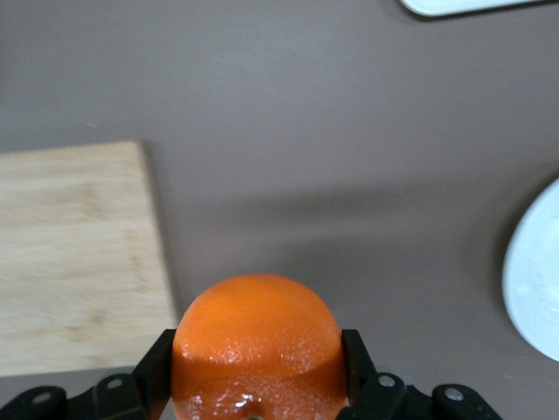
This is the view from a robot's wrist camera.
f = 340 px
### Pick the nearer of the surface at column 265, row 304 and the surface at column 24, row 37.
the surface at column 265, row 304

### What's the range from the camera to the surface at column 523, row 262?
roughly 32.9 cm

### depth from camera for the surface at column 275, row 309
roughly 12.6 cm

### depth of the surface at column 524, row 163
roughly 32.5 cm

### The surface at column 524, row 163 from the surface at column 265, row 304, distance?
roughly 32.3 cm

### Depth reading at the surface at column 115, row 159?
roughly 31.8 cm

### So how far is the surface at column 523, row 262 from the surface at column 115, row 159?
roughly 40.6 cm

